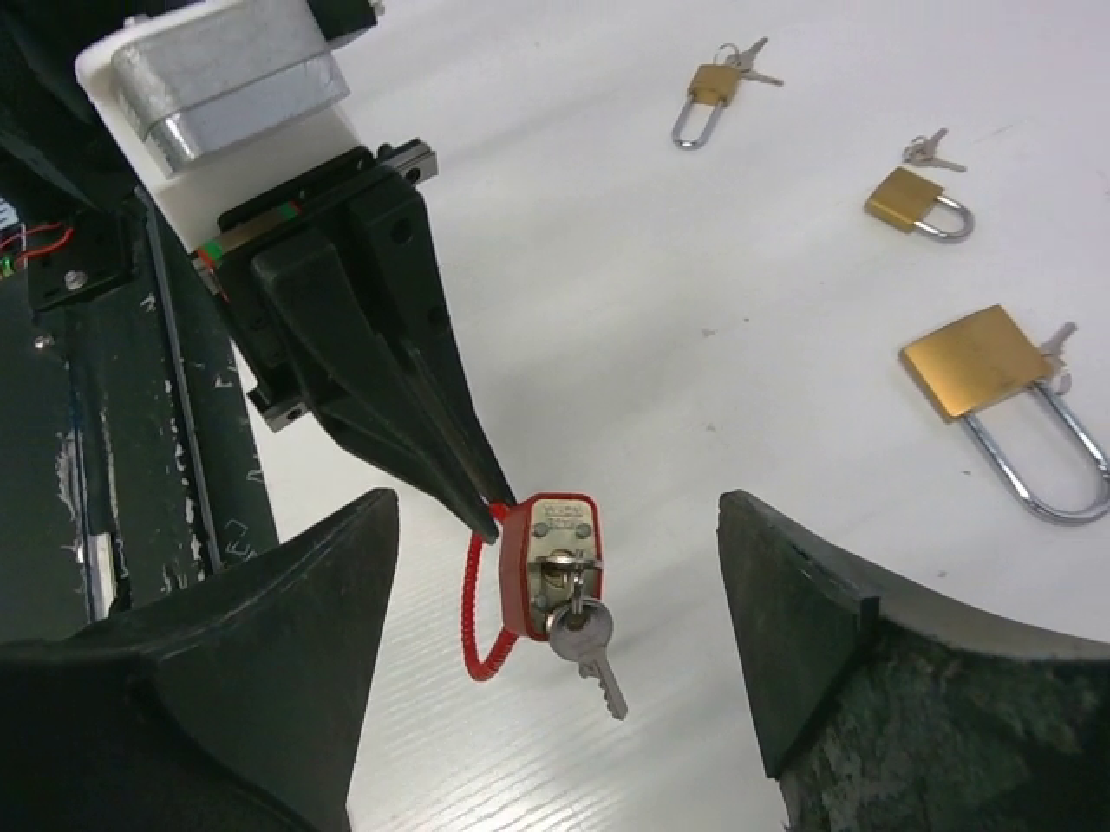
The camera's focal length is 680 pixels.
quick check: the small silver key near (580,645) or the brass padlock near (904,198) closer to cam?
small silver key
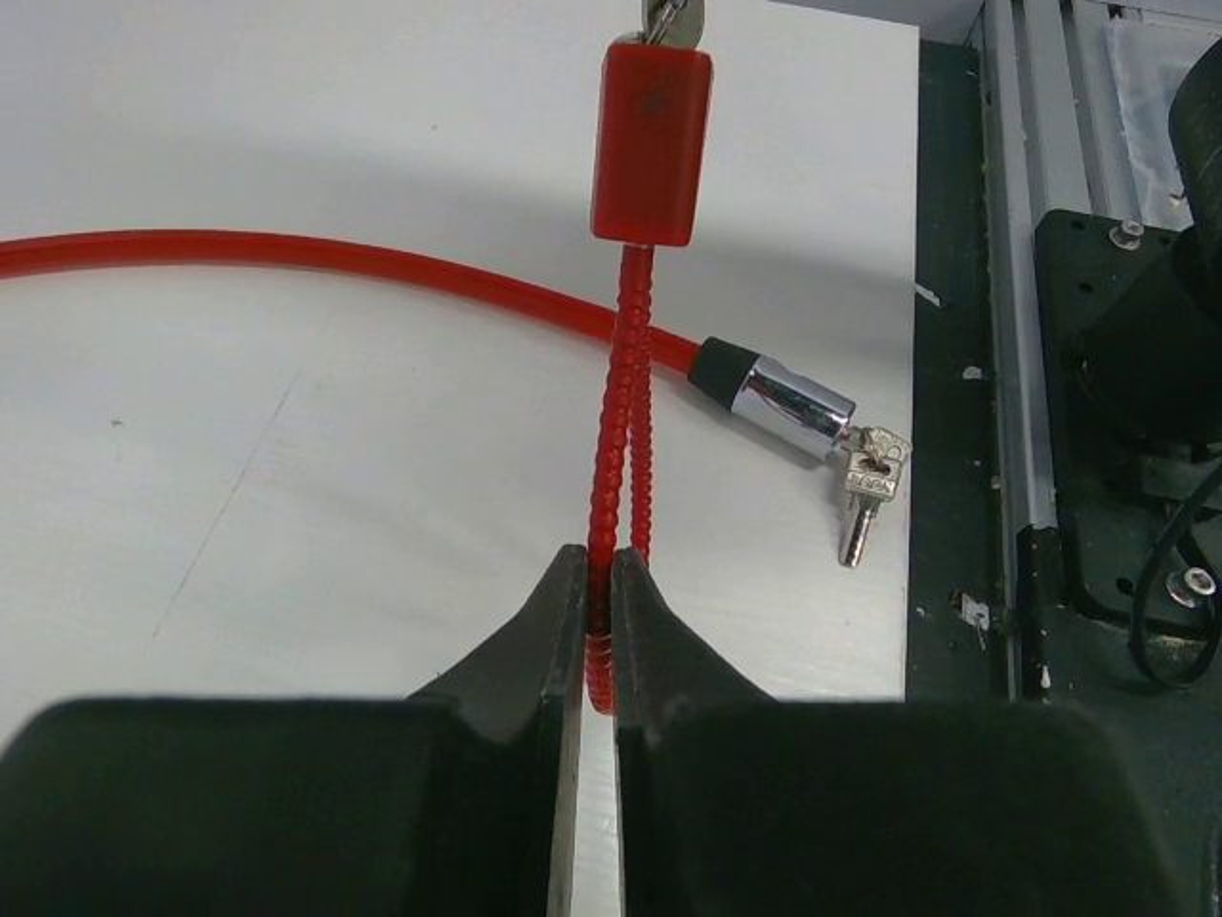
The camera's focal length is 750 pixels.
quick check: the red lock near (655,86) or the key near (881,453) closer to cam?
red lock
